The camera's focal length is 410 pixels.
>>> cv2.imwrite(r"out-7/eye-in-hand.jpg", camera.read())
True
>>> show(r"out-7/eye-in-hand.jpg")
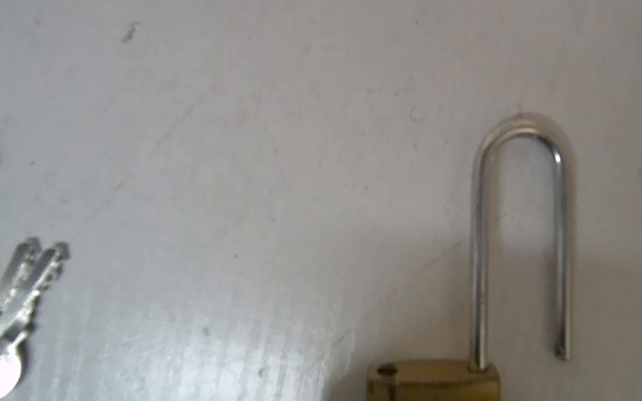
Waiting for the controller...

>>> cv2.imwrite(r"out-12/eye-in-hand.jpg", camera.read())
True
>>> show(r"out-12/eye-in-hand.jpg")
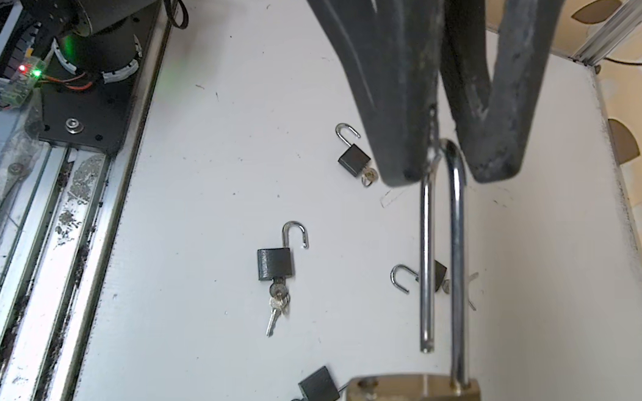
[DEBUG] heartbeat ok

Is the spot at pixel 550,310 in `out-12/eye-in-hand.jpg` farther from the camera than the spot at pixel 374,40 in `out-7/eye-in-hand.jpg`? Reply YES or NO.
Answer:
YES
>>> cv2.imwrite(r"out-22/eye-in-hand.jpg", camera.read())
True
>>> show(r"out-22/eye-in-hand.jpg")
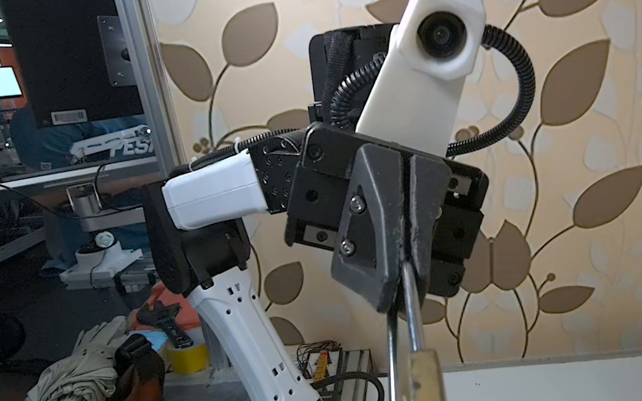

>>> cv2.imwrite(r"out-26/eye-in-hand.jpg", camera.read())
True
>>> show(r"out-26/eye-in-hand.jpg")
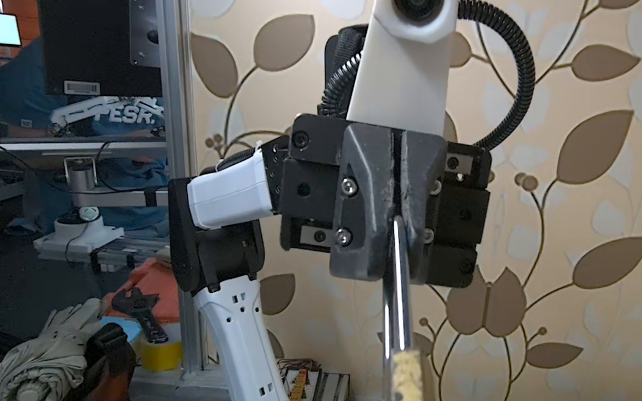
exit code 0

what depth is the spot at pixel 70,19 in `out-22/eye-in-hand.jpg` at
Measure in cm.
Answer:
81.9 cm
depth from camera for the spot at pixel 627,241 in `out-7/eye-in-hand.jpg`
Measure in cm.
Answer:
8.4 cm
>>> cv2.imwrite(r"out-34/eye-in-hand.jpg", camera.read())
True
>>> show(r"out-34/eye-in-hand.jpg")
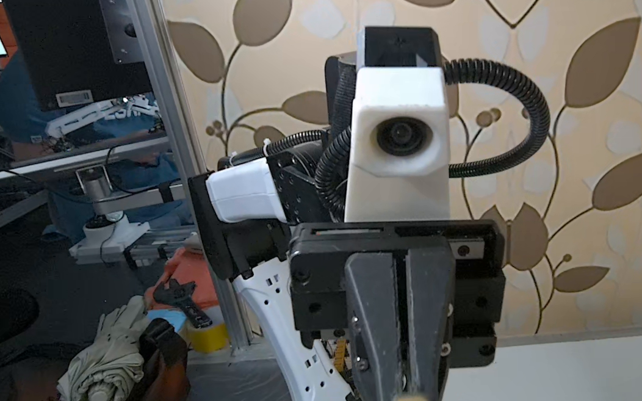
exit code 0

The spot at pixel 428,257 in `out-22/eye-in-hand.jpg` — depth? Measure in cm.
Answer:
14.9 cm
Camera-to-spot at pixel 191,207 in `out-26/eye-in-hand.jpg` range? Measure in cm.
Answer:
49.6 cm
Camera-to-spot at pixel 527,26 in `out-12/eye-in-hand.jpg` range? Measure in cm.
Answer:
7.6 cm
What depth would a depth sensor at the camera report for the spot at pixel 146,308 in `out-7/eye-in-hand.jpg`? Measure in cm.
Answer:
11.1 cm
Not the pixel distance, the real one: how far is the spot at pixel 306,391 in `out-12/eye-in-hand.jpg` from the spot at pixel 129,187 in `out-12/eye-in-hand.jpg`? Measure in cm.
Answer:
24.9 cm
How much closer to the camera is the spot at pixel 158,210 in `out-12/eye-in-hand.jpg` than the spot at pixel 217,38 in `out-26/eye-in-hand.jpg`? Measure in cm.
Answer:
28.4 cm
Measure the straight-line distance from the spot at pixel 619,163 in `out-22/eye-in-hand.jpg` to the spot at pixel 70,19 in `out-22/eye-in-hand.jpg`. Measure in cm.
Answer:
98.1 cm
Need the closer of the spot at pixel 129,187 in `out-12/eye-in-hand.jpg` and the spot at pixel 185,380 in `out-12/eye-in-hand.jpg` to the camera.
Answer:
the spot at pixel 185,380 in `out-12/eye-in-hand.jpg`
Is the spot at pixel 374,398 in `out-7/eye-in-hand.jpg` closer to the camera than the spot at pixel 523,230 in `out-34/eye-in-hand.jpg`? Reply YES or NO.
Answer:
YES
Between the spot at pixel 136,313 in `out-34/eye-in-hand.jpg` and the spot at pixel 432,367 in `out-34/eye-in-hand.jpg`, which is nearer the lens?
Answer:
the spot at pixel 432,367 in `out-34/eye-in-hand.jpg`
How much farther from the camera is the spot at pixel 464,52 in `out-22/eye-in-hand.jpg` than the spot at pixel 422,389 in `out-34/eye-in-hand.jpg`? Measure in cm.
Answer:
3.5 cm
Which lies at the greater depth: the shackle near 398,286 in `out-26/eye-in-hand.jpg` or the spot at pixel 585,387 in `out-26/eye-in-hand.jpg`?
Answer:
the spot at pixel 585,387 in `out-26/eye-in-hand.jpg`
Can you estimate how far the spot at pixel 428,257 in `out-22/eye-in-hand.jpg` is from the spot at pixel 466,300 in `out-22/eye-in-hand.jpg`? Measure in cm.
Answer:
68.9 cm
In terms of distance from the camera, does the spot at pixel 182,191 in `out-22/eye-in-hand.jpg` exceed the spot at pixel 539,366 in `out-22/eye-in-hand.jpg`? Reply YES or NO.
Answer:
NO
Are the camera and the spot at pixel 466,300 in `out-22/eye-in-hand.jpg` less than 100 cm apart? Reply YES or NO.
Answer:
YES
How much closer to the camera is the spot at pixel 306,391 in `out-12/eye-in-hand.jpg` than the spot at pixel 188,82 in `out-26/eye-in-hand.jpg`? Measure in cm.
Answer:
35.3 cm
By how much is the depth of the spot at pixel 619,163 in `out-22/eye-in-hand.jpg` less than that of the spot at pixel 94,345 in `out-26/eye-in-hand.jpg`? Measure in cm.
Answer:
9.8 cm
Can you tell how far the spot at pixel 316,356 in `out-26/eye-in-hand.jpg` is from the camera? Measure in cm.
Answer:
83.3 cm
